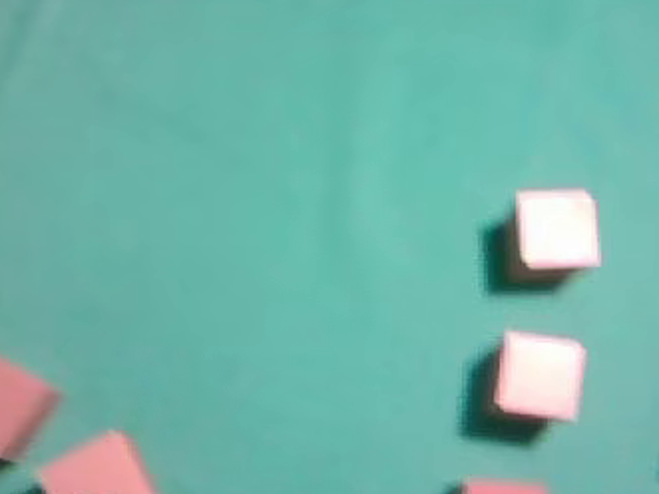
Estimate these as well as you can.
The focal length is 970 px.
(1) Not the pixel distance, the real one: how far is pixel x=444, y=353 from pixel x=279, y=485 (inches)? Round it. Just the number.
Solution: 3
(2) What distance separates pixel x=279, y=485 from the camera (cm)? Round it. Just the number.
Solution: 38
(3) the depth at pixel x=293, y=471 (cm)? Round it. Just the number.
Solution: 38
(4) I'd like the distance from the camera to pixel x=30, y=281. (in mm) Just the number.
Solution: 397
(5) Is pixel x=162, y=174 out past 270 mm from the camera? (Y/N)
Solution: Y
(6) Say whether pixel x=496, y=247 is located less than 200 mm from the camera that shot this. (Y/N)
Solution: N
